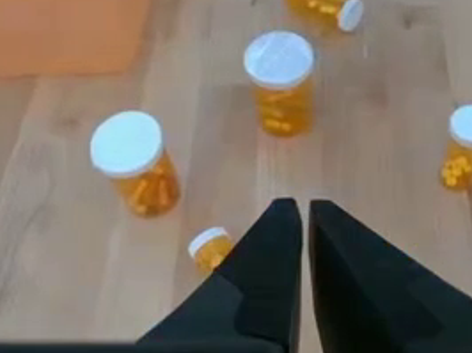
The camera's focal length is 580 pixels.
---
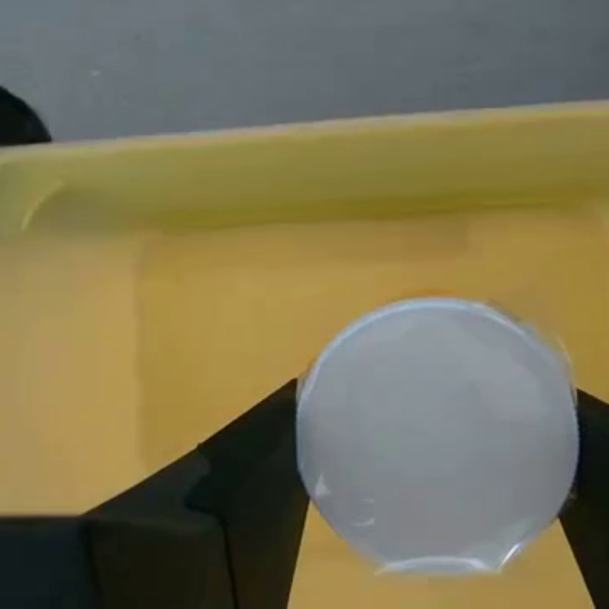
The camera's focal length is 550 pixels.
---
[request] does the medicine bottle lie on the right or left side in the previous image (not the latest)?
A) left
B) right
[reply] A) left
